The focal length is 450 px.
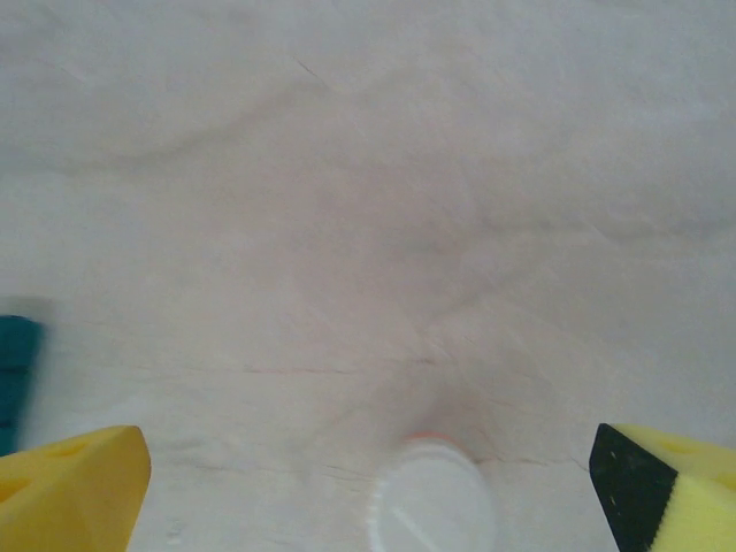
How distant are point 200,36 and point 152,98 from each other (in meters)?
0.06

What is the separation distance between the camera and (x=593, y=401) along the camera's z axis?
223 mm

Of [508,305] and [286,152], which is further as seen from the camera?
[286,152]

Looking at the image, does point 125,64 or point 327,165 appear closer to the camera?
point 327,165

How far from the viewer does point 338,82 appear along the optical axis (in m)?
0.29

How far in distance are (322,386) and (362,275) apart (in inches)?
2.55

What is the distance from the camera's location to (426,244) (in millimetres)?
254

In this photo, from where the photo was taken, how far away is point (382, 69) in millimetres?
285

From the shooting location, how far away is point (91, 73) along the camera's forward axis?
31.5 centimetres

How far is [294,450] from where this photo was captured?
23.6 cm

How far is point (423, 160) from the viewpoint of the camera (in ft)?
0.88

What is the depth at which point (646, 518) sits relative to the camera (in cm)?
7.6

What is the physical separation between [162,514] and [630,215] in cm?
29.7

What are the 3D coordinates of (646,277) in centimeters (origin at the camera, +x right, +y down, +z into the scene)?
(14.9, 0.0, 23.5)

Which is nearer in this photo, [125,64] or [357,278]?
[357,278]

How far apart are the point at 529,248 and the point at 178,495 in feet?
0.75

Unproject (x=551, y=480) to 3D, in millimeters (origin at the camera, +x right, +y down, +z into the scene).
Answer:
(92, 98, 217)
